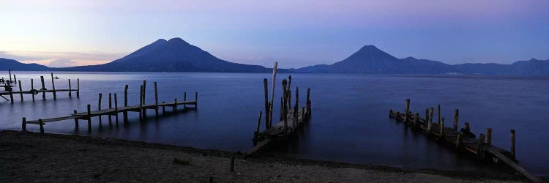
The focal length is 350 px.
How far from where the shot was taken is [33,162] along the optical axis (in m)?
11.9

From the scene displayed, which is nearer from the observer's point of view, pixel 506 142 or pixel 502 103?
pixel 506 142

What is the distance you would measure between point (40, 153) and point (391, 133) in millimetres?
20283

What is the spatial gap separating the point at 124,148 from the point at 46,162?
156 inches

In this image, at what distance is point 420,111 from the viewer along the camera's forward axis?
39.9 m

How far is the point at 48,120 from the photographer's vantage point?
70.5 ft

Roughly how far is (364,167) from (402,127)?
13215 millimetres

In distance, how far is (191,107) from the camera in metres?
38.8

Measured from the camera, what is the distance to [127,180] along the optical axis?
1055 centimetres

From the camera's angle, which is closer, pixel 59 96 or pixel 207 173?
pixel 207 173

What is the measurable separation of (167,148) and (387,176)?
10.1m

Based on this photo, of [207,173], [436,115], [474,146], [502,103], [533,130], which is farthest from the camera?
[502,103]

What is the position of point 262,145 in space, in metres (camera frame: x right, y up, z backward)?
(-0.57, -2.54, -16.59)

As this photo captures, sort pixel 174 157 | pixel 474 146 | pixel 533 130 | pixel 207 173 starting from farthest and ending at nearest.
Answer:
pixel 533 130 > pixel 474 146 > pixel 174 157 > pixel 207 173

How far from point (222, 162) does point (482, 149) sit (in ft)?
39.1

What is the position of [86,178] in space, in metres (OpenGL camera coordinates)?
(-5.55, -2.59, -10.40)

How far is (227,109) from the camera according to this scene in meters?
38.6

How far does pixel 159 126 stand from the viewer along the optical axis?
2605cm

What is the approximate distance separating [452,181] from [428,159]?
505 cm

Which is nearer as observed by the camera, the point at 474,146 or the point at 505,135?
the point at 474,146

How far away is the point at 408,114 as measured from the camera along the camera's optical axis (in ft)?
92.2

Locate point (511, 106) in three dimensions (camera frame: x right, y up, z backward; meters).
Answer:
(29.99, -1.90, -44.56)

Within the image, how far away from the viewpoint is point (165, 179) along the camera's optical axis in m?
10.9
